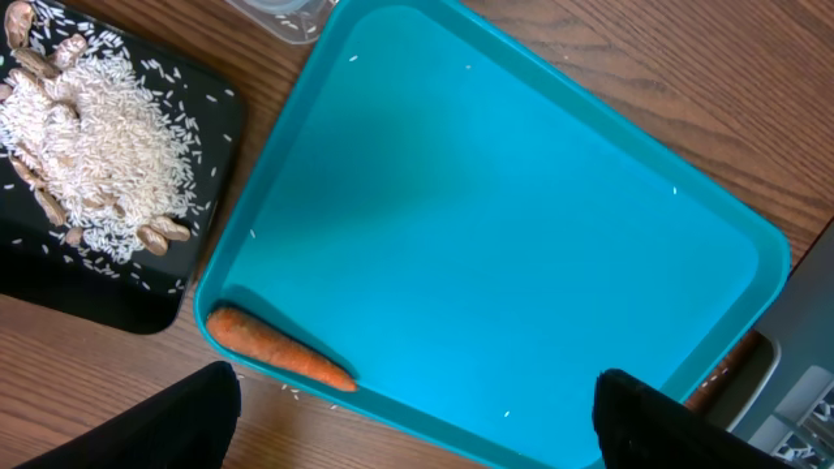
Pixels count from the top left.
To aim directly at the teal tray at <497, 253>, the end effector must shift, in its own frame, down.
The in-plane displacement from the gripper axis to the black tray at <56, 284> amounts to 258 mm left and 91 mm down.
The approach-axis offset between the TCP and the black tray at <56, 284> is 183 mm.
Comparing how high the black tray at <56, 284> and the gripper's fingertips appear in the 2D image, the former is higher.
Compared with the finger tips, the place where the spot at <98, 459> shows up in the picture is lower.
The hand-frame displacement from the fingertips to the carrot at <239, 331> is 129 mm left, 124 mm down and 172 mm forward.
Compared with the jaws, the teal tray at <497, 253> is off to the right.
